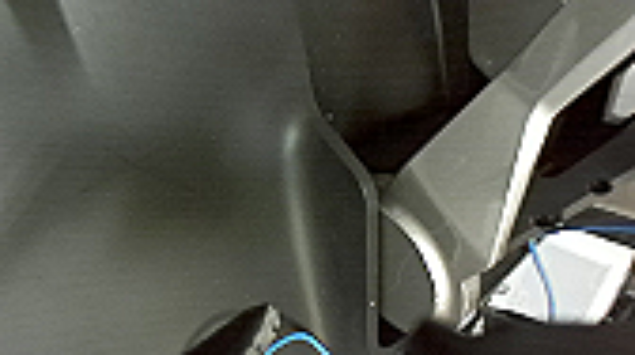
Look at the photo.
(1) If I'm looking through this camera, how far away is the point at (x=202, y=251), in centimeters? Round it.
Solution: 19cm
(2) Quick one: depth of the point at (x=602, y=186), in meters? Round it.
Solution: 0.15m
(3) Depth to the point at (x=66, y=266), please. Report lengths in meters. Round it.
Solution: 0.15m
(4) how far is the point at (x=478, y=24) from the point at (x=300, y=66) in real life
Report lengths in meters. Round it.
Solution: 0.20m
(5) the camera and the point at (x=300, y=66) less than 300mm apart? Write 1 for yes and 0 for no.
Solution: 1
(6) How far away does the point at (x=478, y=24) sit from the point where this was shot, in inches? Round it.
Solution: 12in
